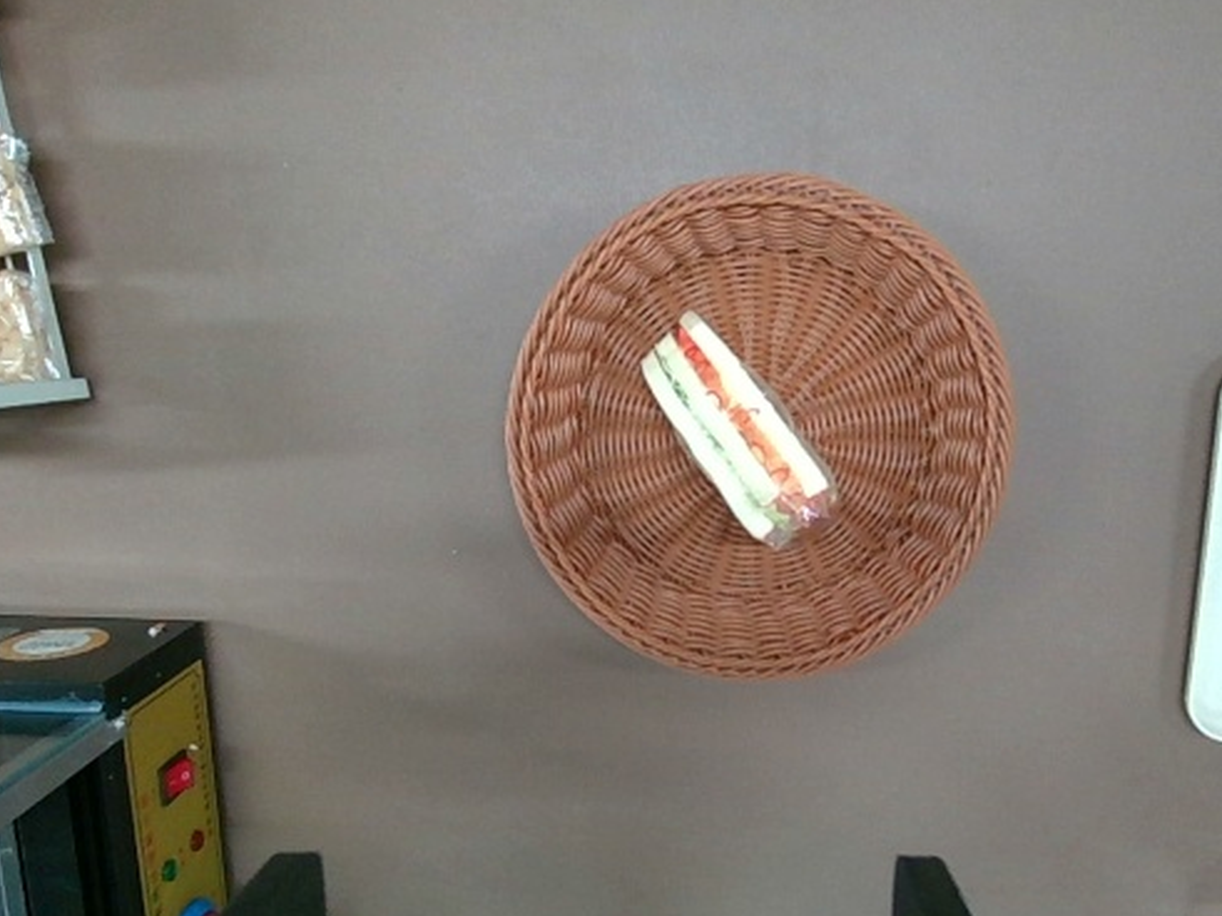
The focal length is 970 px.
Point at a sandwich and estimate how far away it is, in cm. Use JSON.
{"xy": [735, 431], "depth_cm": 51.9}
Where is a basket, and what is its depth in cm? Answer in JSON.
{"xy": [633, 573], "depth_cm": 61.4}
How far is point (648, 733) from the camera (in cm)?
66.5
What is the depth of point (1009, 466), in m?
0.620
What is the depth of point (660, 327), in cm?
58.7
